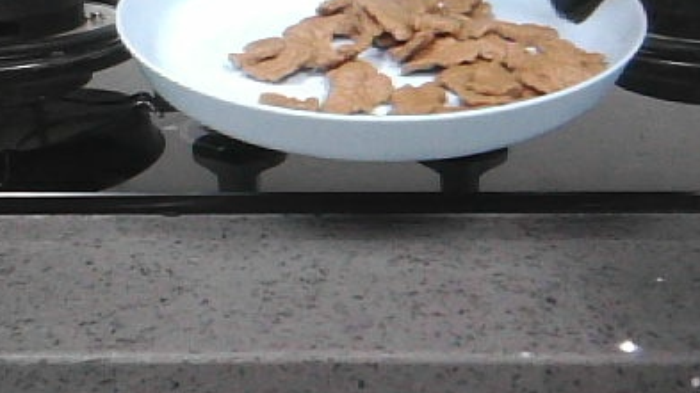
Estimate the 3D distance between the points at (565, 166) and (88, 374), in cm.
68.3
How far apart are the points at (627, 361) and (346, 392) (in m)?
0.075
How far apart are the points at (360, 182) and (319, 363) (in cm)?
63.7
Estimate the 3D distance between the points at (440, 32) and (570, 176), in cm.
58.2
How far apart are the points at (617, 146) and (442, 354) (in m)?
0.663
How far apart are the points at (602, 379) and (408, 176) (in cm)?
63.0
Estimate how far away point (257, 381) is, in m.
0.236
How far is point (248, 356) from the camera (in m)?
0.233
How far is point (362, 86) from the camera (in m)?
0.280
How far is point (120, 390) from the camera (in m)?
0.237
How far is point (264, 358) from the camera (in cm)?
23.3
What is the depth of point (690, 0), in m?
0.475
